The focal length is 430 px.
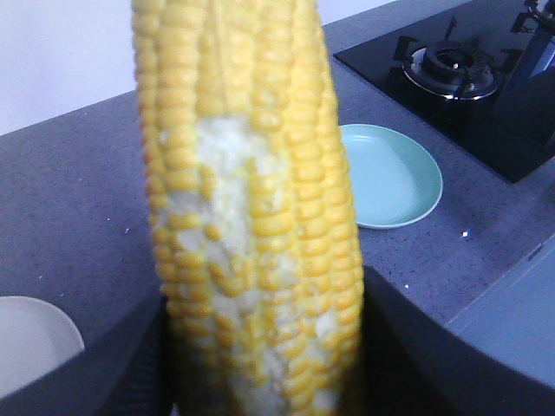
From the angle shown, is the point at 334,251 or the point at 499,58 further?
the point at 499,58

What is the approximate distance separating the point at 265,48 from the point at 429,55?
0.802 metres

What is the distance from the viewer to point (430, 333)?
0.083m

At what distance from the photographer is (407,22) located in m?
0.956

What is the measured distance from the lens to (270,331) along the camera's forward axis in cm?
8.8

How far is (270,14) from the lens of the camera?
8.6 cm

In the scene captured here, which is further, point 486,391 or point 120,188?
point 120,188

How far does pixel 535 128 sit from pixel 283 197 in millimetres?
787

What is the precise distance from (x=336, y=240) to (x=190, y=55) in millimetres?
49

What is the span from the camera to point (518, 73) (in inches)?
32.69

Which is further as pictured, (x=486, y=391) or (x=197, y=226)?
(x=197, y=226)

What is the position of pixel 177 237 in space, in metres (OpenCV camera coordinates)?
(-0.019, 0.010, 0.088)

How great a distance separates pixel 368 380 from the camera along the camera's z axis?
10.1 centimetres

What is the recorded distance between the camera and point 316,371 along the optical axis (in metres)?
0.092

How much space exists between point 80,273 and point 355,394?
48.3cm

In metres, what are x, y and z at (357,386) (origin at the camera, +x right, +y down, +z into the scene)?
(0.021, 0.046, 0.100)

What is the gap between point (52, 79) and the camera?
641 mm

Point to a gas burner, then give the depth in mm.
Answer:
(455,70), 779 mm
